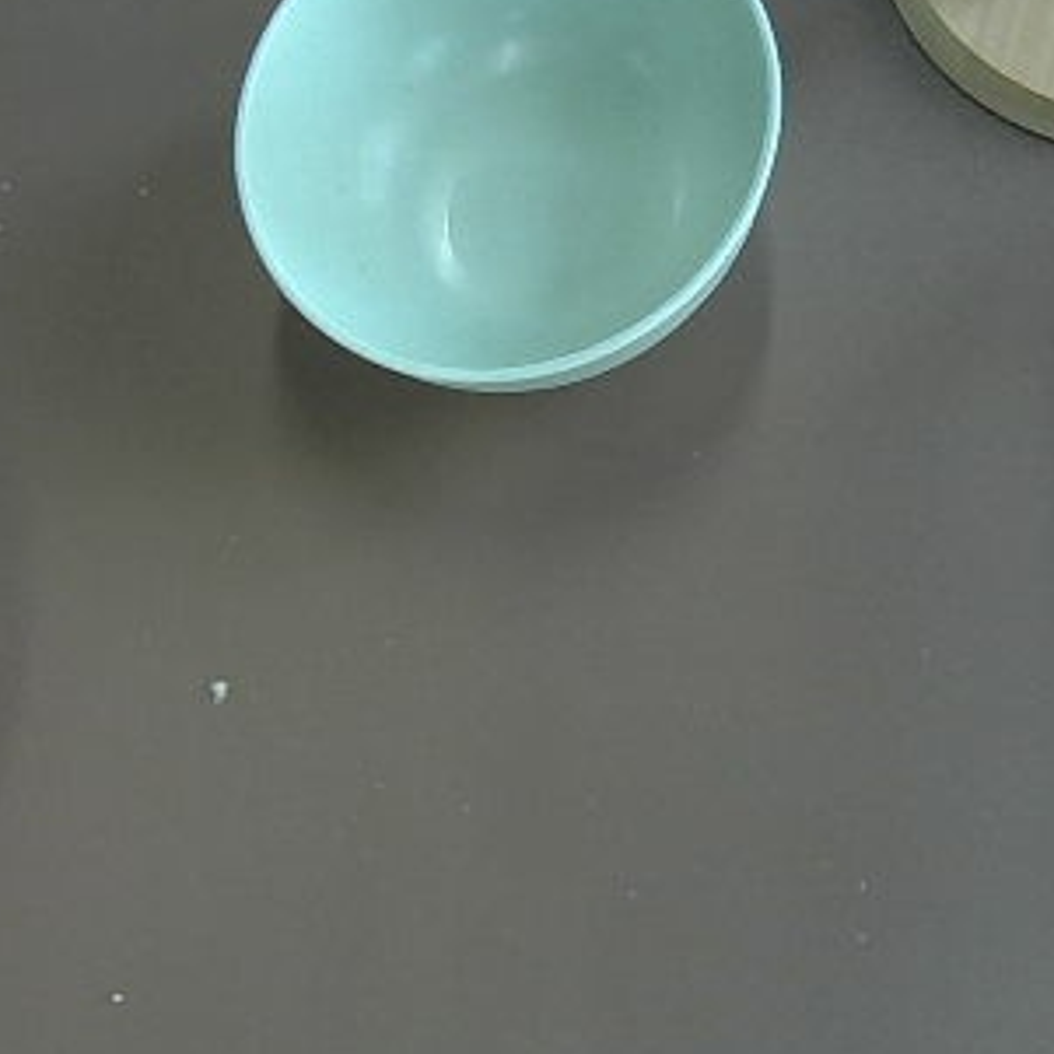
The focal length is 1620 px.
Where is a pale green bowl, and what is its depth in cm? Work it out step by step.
Position in the image: (516, 96)
Edges: (239, 127), (779, 127)
Span in the image = 779 − 239 = 540 px
True span ≈ 13.3 cm
Distance = focal length × true span ÷ span in the image = 1620 × 13.3 ÷ 540 = 39.9 cm
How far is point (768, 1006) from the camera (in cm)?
38.8
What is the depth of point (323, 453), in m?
0.442
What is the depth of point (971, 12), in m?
0.423
